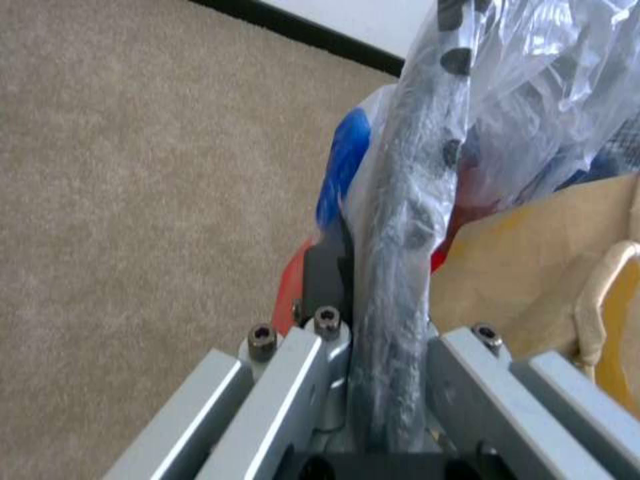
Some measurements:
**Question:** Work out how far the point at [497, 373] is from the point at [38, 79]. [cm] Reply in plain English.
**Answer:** Looks like 70.0 cm.

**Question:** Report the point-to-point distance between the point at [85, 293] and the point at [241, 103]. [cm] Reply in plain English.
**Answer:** Straight line: 41.5 cm.

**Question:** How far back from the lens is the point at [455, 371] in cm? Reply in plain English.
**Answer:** The camera is 8.3 cm from the point at [455, 371].

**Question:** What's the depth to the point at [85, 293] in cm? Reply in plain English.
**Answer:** Its depth is about 43.3 cm.

